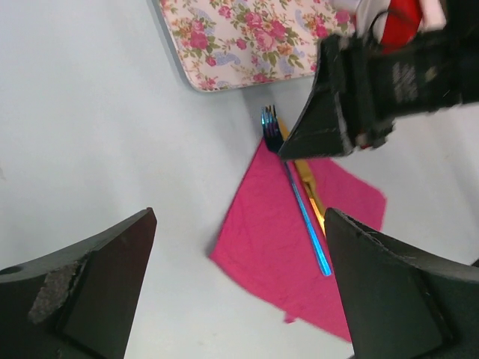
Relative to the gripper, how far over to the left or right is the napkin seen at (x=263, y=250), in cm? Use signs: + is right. 2.6
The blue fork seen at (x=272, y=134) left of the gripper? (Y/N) N.
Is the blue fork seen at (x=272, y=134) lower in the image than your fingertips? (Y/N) N.
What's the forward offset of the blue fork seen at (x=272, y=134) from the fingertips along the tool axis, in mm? 195
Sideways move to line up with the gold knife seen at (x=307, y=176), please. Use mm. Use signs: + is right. 84
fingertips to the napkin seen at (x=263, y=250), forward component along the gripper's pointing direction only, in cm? 6.6
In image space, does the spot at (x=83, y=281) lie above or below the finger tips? Below.
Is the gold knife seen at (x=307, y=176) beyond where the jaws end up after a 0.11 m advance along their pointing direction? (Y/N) Y.
